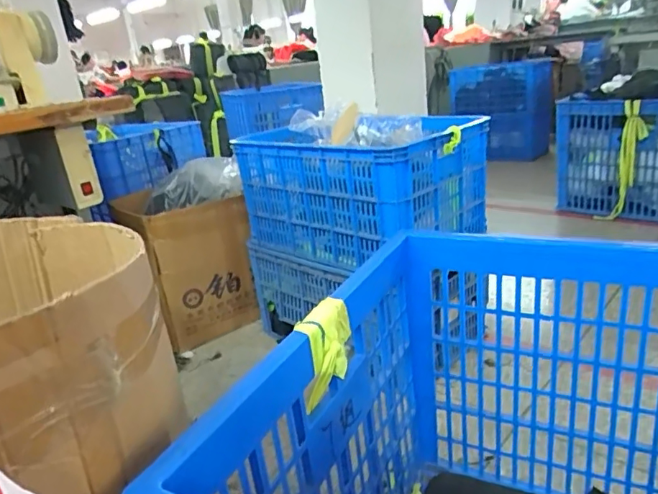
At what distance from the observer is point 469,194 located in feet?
4.535

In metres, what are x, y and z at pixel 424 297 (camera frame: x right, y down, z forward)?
(0.167, 0.087, 0.899)

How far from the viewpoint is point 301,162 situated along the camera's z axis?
1.231 metres

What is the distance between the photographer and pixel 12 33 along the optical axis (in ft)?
3.849

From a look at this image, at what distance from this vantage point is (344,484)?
72.0cm

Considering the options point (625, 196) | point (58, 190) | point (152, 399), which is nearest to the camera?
point (152, 399)

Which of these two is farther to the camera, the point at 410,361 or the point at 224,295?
the point at 224,295

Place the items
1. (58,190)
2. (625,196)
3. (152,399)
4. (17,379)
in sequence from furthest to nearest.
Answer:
(625,196), (58,190), (152,399), (17,379)

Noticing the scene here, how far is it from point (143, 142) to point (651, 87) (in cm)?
199.1

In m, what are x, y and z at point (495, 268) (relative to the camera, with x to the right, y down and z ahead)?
(0.266, 0.035, 0.822)

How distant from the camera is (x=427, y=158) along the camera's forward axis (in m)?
1.173

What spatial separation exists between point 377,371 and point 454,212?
0.587 meters

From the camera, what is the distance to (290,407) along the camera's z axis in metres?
0.586

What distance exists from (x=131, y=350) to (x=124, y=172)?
4.464ft

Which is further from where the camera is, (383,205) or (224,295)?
(224,295)

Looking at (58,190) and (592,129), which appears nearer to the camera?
(58,190)

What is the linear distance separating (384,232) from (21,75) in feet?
2.940

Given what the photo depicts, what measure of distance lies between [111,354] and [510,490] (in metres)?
0.799

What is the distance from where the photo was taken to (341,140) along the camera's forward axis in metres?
1.305

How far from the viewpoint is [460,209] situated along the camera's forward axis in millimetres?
1305

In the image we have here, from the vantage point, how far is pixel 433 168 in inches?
46.42

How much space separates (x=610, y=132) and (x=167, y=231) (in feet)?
5.703

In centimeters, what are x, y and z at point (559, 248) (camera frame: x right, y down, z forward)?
(34.8, 0.2, 77.2)
